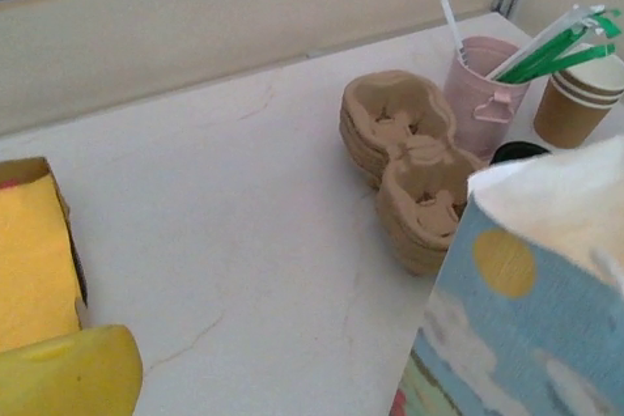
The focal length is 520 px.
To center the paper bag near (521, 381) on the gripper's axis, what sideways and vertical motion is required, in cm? right by 5.7cm; down by 11.5cm
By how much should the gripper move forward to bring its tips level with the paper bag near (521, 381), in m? 0.093m
